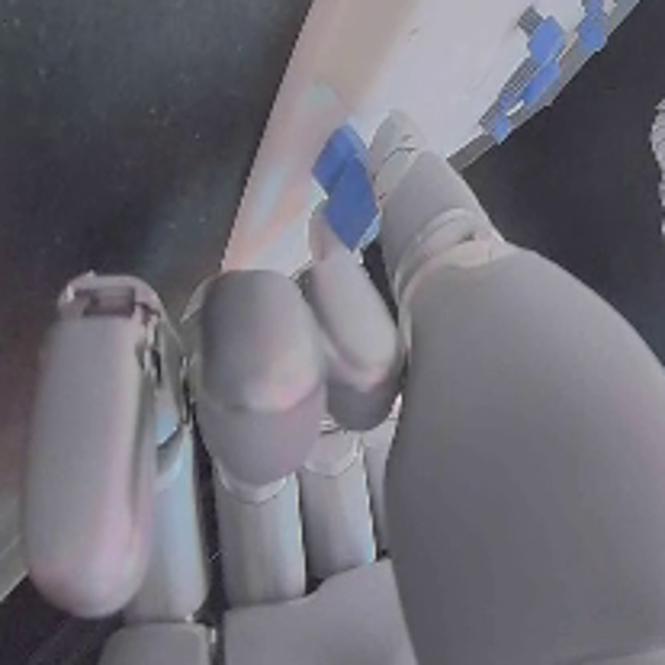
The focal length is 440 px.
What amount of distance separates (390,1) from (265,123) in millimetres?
42

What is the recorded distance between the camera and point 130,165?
75 millimetres

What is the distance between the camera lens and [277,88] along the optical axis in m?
0.092

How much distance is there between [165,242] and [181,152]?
26 mm

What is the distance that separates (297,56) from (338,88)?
0.011m

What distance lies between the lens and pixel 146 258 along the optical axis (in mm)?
103

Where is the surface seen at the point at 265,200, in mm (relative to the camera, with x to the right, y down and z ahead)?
(-19, -29, 120)

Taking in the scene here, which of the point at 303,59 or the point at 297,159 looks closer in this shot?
the point at 303,59

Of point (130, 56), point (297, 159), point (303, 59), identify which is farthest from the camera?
point (297, 159)

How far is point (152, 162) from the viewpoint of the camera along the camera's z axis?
0.261ft

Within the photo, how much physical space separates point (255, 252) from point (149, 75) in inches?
3.59

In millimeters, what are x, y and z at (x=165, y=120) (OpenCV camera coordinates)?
(-31, -30, 74)

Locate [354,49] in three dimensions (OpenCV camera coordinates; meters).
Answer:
(0.003, -0.044, 0.078)

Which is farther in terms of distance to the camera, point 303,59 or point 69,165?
point 303,59

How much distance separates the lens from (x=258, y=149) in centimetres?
10.5

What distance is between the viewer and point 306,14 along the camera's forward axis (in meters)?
0.079

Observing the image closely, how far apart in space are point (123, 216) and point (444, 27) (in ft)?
0.249

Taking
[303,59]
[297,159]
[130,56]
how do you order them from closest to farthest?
[130,56] < [303,59] < [297,159]

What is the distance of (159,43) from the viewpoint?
5.9 centimetres

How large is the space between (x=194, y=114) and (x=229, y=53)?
1.2 cm

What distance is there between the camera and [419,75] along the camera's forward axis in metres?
0.100

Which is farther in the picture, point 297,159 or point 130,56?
point 297,159

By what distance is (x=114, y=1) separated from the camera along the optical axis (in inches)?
1.88
